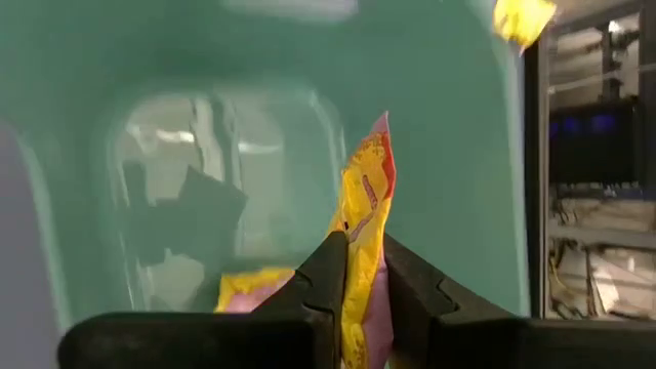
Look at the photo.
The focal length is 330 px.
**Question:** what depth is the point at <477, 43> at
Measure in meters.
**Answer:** 0.155 m

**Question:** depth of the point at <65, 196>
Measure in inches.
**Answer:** 6.2 in

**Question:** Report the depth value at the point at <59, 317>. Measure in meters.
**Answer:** 0.157 m

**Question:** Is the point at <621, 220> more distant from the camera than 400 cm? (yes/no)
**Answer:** No

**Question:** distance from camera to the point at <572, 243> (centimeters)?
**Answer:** 240.3 cm

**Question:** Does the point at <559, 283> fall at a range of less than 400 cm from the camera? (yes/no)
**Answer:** Yes

